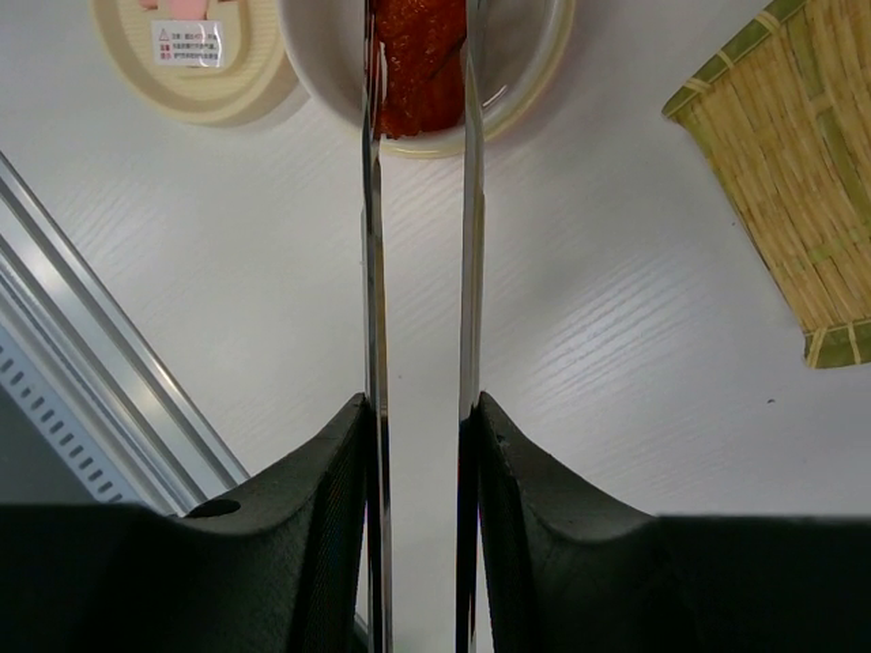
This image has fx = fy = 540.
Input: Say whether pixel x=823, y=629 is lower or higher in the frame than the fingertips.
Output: lower
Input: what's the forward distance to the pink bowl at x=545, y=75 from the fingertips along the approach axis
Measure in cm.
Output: around 11.9 cm
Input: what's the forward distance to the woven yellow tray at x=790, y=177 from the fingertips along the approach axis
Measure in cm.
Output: around 9.8 cm
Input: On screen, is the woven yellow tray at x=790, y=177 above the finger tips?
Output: yep
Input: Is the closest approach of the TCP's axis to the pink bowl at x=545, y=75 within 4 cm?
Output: nope
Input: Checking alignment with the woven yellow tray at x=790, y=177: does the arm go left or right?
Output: right
